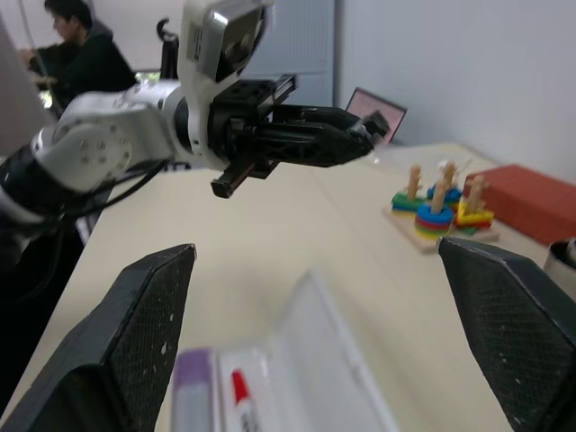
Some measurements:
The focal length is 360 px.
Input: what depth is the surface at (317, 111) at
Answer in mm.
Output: 246 mm
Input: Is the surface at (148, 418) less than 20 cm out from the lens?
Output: Yes
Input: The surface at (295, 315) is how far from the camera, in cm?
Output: 31 cm
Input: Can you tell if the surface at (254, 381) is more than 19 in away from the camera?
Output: No
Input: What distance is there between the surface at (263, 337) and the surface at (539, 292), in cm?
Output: 32 cm
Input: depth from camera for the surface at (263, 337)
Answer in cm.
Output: 36 cm
